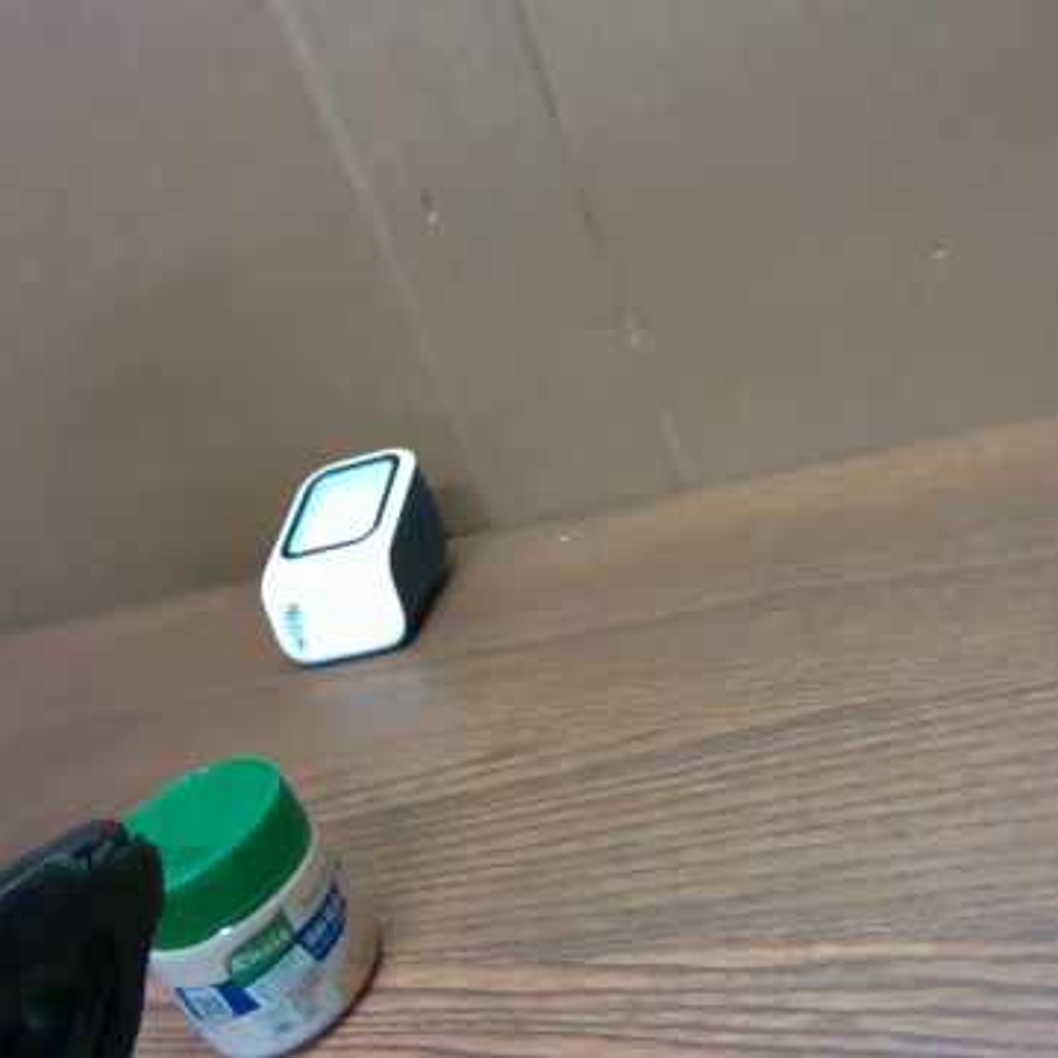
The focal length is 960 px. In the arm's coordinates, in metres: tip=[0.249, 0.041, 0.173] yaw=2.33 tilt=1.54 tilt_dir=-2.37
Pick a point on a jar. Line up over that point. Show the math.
Jar: pixel (260, 941)
Going straight down, the gripper lands: below the image
Error right in the image ~ -0.176 m
Error up in the image ~ 0.143 m
Image right, in the arm's axes = (cos(yaw), sin(yaw)) = (cos(2.33), sin(2.33)) = (-0.688, 0.725)
Image up, in the arm's axes = (-sin(yaw), cos(yaw)) = (-0.725, -0.688)
Move = error right * image right + error up * image up = -0.176 * (-0.688, 0.725) + 0.143 * (-0.725, -0.688) = (0.017, -0.226) m
New position = tip + move = (0.249, 0.041) + (0.017, -0.226) = (0.266, -0.185) m
Length of the move = sqrt(0.017**2 + (-0.226)**2) = 0.227 m
Lined up before moving (within 0.02 m)? 0.227 >= 0.02, so no
